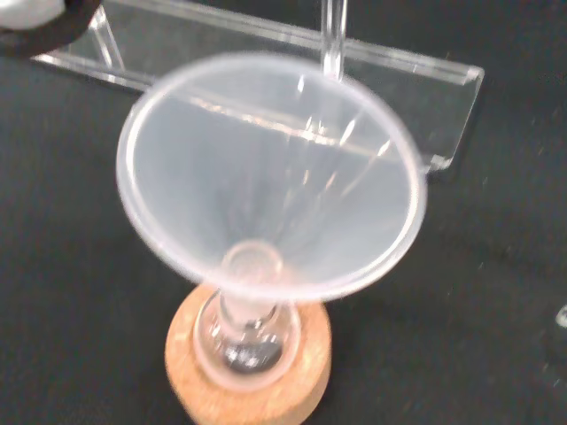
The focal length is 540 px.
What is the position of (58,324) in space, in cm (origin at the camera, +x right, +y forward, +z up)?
(-12.4, 29.8, -6.1)

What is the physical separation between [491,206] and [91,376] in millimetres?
245

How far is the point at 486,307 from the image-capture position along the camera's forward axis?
0.953ft

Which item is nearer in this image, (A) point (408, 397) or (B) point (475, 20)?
(A) point (408, 397)

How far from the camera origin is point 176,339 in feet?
0.849

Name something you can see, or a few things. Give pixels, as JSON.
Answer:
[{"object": "clear plastic rack", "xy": [333, 44]}, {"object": "big funnel", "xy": [267, 177]}, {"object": "cork ring", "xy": [273, 405]}]

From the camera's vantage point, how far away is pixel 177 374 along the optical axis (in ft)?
0.815

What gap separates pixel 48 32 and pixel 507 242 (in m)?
0.370

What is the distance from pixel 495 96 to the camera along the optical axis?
1.255 ft

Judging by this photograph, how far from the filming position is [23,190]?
0.357 metres

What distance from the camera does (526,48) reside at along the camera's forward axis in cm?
41.1

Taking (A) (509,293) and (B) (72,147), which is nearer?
(A) (509,293)

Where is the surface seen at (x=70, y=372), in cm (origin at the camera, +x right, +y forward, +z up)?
(-11.1, 28.2, -8.2)

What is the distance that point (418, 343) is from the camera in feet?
0.920

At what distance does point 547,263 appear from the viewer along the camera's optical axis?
0.997ft

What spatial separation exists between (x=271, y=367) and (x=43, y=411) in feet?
0.393

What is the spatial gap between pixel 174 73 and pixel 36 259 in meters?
0.171
